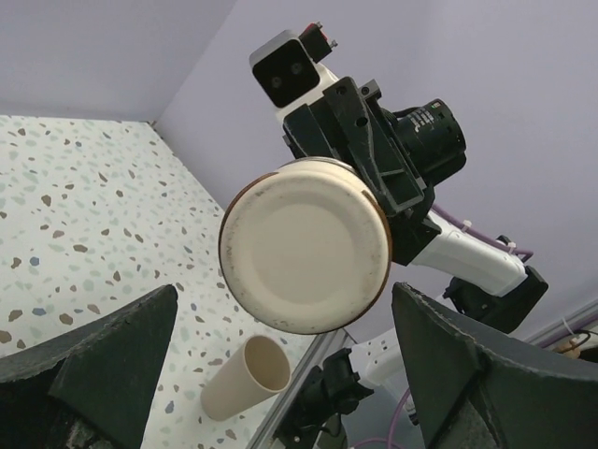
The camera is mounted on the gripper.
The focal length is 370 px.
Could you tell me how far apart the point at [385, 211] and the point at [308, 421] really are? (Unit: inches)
22.3 in.

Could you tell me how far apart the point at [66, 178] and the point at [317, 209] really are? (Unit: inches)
26.8 in.

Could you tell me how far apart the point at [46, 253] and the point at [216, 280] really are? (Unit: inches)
11.9 in.

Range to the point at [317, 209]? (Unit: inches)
5.1 in.

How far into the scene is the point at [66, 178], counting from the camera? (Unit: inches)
25.5 in.

